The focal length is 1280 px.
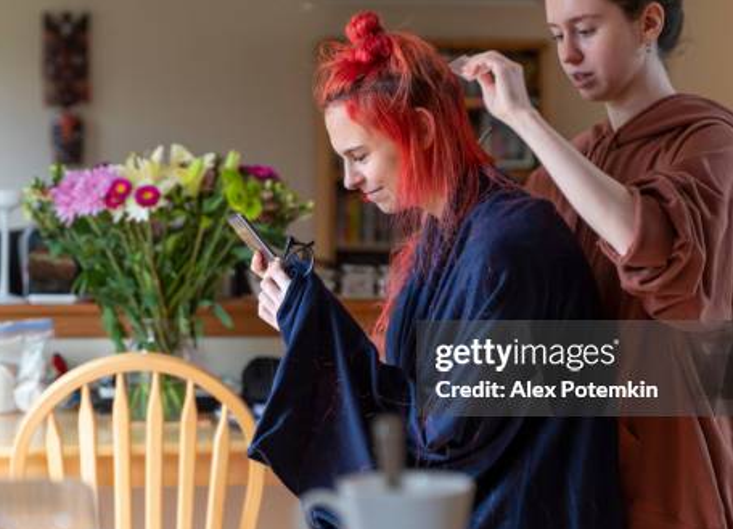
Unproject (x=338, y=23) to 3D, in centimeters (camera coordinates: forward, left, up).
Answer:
(569, 13, 108)

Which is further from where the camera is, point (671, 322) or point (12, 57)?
point (12, 57)

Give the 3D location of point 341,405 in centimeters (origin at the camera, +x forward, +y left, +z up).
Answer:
(151, 3, -17)

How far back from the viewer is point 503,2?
566 centimetres

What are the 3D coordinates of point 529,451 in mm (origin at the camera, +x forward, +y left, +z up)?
(1434, -182, -208)

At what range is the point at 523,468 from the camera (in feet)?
4.70

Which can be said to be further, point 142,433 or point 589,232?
point 142,433

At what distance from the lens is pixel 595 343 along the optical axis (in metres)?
1.51

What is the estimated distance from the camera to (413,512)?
0.65 m

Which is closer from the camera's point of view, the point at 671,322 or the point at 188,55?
the point at 671,322

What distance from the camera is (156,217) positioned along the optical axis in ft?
7.89

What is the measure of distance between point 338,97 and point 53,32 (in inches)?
165

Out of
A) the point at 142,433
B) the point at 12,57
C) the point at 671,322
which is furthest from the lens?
the point at 12,57

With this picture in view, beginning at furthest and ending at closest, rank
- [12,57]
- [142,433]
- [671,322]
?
[12,57], [142,433], [671,322]

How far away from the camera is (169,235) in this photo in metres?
2.44

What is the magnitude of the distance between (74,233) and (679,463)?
4.51 feet

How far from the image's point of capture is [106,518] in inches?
102

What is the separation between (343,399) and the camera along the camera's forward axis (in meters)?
1.51

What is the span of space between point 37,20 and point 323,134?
1.34m

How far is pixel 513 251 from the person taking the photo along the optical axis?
142 cm

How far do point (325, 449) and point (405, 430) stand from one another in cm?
10

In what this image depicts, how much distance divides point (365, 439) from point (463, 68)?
1.47ft

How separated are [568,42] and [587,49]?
1.0 inches
